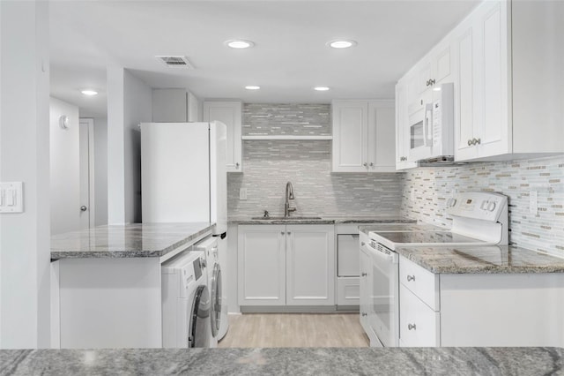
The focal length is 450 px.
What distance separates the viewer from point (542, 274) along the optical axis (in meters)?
2.03

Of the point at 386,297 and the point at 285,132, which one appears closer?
the point at 386,297

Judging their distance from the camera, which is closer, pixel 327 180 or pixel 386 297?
pixel 386 297

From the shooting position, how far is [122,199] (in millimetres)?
3545

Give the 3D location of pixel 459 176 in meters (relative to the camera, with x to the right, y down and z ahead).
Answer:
(1.30, -0.09, 3.31)

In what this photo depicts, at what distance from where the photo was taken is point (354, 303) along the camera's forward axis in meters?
4.47

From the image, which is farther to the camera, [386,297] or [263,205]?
[263,205]

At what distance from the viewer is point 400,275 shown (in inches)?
104

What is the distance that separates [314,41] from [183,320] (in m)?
1.84

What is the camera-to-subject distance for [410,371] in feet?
2.49

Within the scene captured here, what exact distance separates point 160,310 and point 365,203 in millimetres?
3224

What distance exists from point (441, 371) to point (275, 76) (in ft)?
10.7

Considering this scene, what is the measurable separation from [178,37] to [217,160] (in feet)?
3.60

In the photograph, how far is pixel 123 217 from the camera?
140 inches

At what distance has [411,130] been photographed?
10.6 feet

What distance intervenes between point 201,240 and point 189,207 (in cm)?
49

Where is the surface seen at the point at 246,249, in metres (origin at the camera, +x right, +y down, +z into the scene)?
(-0.35, 0.61, 4.47)

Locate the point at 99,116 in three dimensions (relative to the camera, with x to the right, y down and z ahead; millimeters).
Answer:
(-2491, -966, 6160)

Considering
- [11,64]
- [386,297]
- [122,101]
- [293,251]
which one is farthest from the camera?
[293,251]

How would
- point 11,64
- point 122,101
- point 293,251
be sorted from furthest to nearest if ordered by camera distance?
1. point 293,251
2. point 122,101
3. point 11,64

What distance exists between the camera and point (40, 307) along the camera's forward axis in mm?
1828

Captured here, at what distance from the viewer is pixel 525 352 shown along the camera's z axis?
839 mm

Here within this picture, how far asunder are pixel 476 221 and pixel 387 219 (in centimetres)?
163
